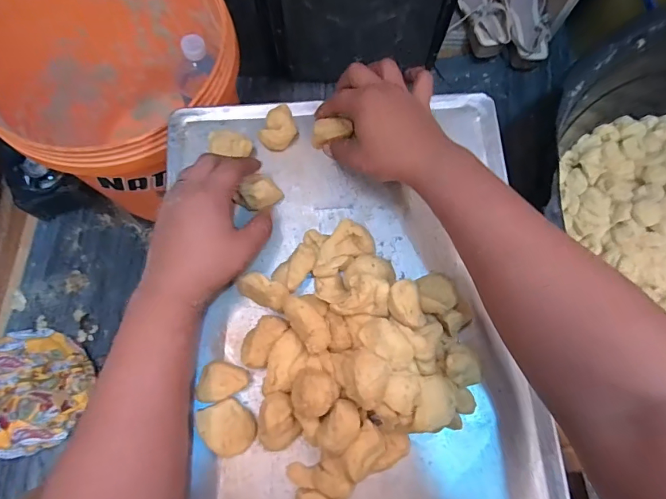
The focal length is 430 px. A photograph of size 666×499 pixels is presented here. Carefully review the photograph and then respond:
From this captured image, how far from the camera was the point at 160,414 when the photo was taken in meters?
0.302

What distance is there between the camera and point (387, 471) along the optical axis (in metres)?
0.364

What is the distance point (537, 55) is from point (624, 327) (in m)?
0.744

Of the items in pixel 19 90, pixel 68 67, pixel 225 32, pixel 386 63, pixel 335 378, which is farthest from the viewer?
pixel 68 67

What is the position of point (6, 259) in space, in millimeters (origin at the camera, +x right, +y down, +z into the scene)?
(-572, 18, 760)

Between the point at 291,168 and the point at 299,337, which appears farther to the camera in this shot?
the point at 291,168

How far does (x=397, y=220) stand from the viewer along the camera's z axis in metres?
0.422

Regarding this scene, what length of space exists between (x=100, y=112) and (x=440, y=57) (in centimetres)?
64.6

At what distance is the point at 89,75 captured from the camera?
0.676 m

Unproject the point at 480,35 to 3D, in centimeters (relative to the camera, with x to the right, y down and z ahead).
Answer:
(27.4, -39.8, 80.6)

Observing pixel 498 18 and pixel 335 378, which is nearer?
pixel 335 378

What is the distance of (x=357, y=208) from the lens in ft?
1.378

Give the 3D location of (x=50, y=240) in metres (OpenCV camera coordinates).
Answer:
(-0.493, -0.017, 0.758)

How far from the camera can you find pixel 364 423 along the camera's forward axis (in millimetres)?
344

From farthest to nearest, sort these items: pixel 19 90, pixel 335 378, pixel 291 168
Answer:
pixel 19 90
pixel 291 168
pixel 335 378

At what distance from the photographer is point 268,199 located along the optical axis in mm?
401

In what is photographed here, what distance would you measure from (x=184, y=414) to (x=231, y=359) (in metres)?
0.070

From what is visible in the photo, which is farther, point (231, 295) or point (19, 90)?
point (19, 90)

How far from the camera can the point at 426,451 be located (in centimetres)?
36.8

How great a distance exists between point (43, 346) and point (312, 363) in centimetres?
58.2

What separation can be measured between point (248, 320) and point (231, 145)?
164mm

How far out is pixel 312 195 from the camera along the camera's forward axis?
424 millimetres

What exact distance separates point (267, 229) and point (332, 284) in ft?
0.245
